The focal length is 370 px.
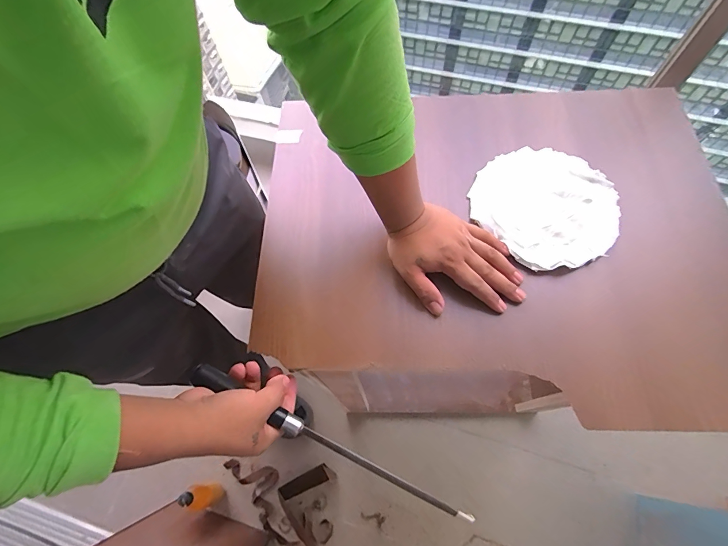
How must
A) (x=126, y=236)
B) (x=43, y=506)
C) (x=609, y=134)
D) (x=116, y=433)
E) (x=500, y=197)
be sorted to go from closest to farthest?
(x=126, y=236), (x=116, y=433), (x=500, y=197), (x=609, y=134), (x=43, y=506)

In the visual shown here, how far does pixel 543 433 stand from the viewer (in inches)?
39.59

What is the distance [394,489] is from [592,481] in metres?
0.508

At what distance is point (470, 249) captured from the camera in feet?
1.447

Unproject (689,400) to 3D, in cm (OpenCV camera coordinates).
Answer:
(33.6, 13.2, 38.6)

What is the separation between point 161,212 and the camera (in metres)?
0.274

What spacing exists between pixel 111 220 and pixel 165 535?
80.8cm

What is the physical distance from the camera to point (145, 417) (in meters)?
0.315

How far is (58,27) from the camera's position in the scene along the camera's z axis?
0.483 feet

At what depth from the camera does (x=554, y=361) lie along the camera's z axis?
414 mm

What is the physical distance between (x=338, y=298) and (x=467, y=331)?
0.516ft

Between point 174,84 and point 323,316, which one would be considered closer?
point 174,84

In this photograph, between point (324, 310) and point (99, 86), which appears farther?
point (324, 310)

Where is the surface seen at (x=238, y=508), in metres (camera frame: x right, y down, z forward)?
(-0.315, 0.594, 0.942)

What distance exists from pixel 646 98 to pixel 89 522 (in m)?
1.438

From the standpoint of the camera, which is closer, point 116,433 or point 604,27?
point 604,27

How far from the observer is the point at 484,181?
1.667 feet

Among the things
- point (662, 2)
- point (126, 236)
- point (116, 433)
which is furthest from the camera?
point (116, 433)

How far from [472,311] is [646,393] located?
7.50 inches

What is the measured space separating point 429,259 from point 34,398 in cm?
36.6

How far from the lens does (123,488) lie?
979mm

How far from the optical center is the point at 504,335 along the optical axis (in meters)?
0.432

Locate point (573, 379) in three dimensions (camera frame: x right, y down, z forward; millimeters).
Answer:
(224, 113, 400)
